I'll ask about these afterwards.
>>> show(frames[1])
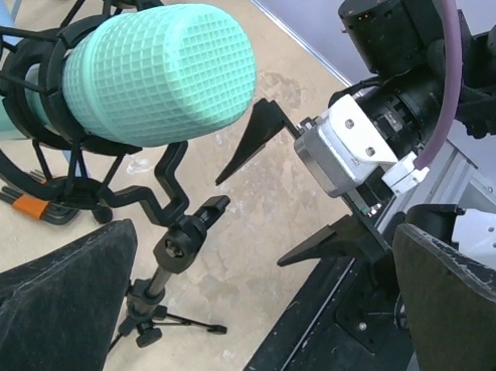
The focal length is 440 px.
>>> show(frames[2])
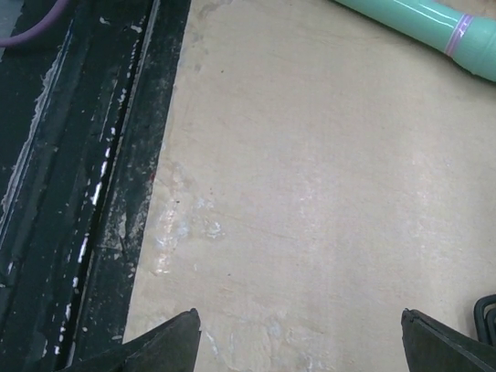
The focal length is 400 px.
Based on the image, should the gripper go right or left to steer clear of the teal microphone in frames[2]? left
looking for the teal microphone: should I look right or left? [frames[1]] left
